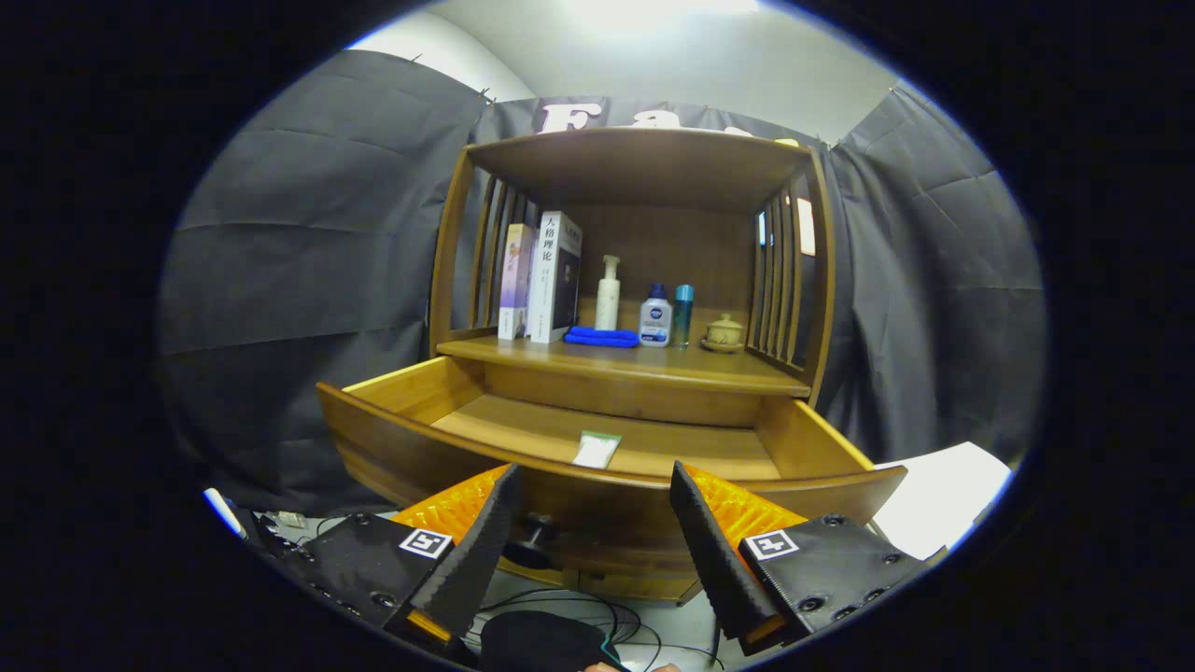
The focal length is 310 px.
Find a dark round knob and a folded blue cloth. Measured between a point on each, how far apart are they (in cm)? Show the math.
Dark round knob: pixel (534, 539), depth ≈ 15.7 cm
Folded blue cloth: pixel (602, 337), depth ≈ 55.2 cm
Gap in the image plane ≈ 16.9 cm
Depth gap = 55.2 - 15.7 = 39.5 cm
Straight-line distance = √(gap in the image plane² + depth gap²) = √(16.9² + 39.5²) = 43.0 cm
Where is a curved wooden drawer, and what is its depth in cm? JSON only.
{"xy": [421, 448], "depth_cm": 18.8}
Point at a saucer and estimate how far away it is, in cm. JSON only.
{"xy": [723, 347], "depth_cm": 56.9}
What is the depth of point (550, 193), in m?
0.607
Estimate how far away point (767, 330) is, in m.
0.535
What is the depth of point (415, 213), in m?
0.830
